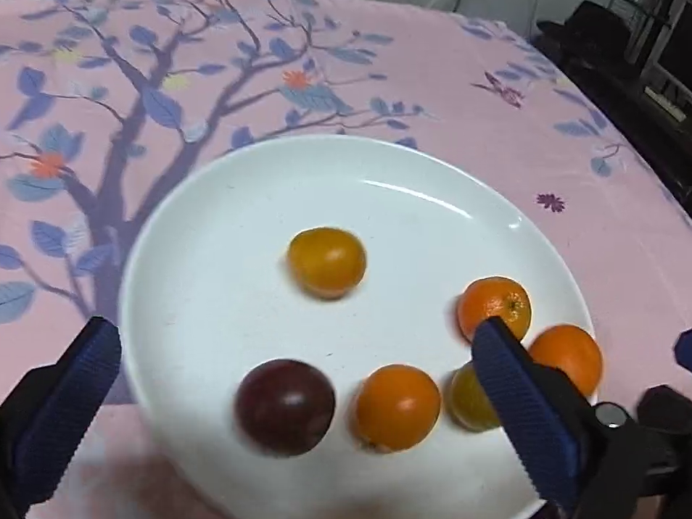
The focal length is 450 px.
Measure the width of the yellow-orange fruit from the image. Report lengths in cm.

4.1cm

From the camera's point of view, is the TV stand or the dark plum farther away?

the TV stand

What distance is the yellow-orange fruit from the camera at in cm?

22.2cm

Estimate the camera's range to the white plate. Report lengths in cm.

22.8cm

